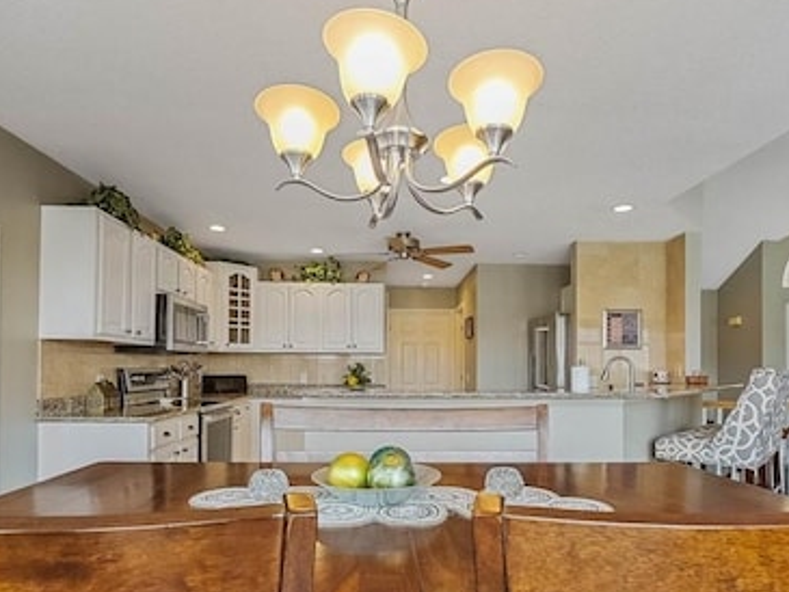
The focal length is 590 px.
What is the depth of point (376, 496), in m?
1.254
